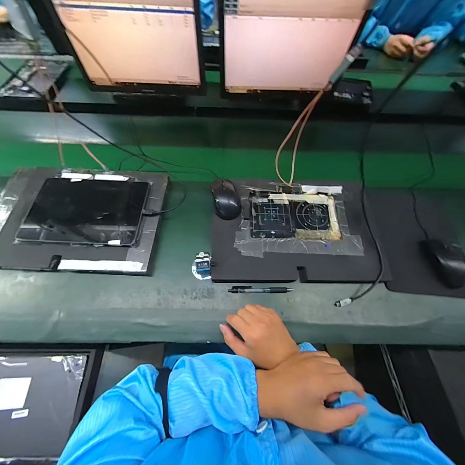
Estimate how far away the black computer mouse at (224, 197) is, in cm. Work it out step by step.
Edges: (222, 179), (229, 220)
Real size ≈ 10.2 cm
Size in the image = √((229 − 222)² + (220 − 179)²) = 42 px
Focal length ≈ 200 px
Depth = focal length × real size / size in the image = 200 × 10.2 / 42 = 48.6 cm
